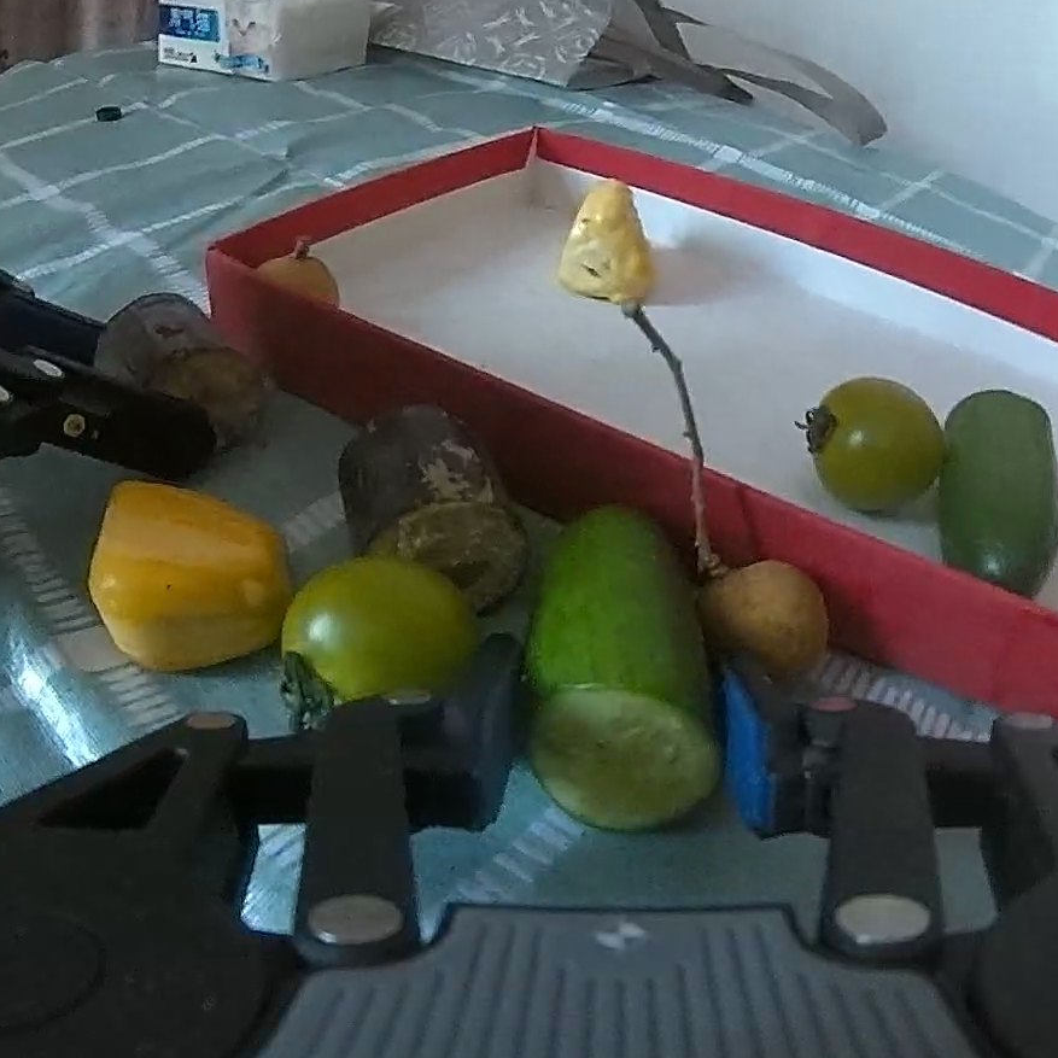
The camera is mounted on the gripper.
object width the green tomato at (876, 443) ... 1.3in
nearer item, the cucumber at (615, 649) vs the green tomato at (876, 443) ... the cucumber
